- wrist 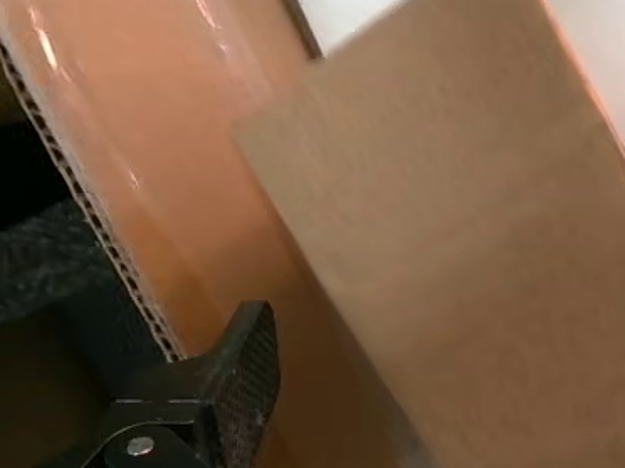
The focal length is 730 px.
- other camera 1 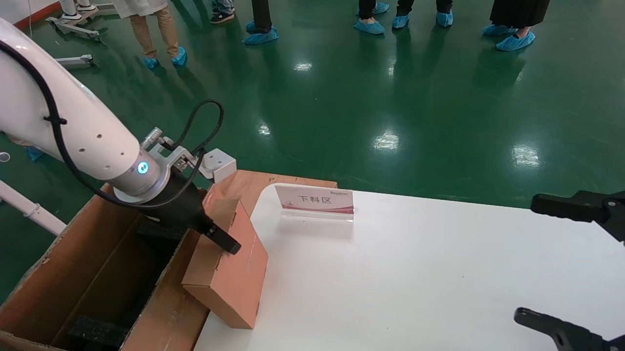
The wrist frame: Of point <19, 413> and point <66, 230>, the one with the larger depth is point <19, 413>.
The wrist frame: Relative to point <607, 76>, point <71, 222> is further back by 5.1 centimetres.
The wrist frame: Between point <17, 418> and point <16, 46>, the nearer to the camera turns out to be point <16, 46>.
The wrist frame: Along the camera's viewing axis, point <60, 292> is 38.5 centimetres out.
